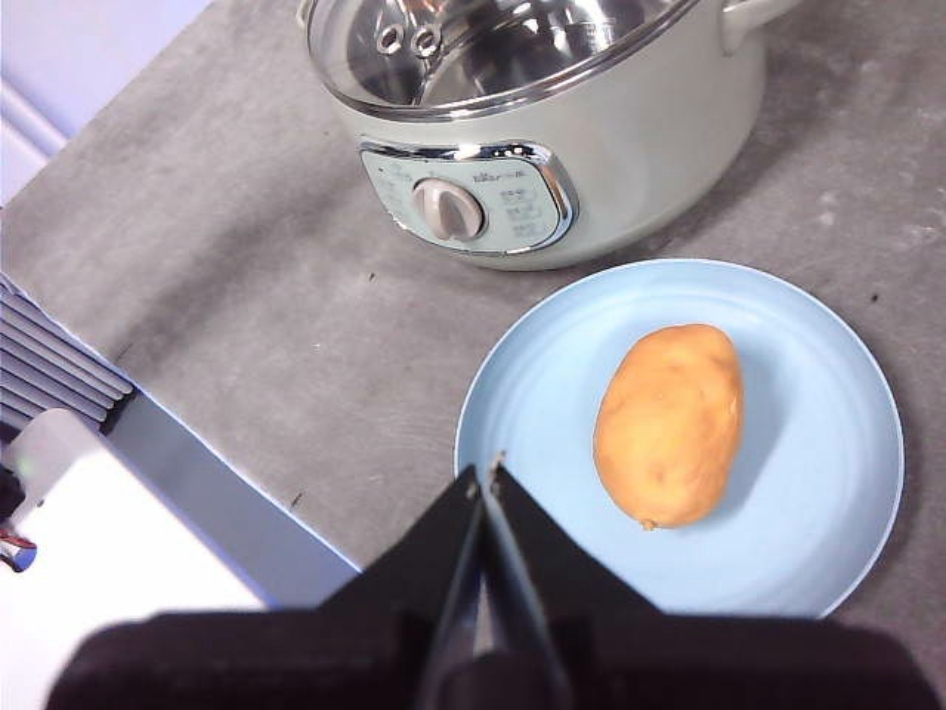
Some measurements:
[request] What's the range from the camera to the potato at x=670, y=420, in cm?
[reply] About 27.6 cm.
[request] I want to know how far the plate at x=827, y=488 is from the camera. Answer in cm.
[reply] The camera is 29.4 cm from the plate at x=827, y=488.
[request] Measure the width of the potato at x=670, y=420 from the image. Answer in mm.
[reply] I'd estimate 62 mm.
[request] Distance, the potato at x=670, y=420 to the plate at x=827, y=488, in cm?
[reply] They're about 8.2 cm apart.
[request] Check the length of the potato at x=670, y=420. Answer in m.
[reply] I make the potato at x=670, y=420 about 0.090 m.
